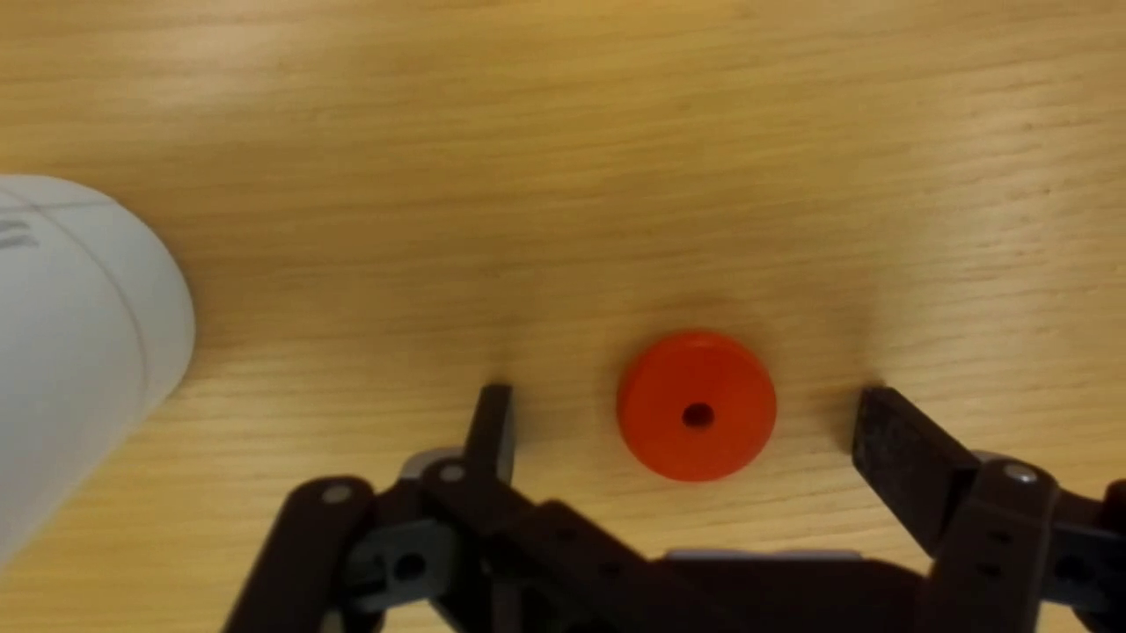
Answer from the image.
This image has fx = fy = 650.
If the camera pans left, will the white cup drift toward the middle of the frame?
yes
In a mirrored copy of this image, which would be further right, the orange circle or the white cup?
the white cup
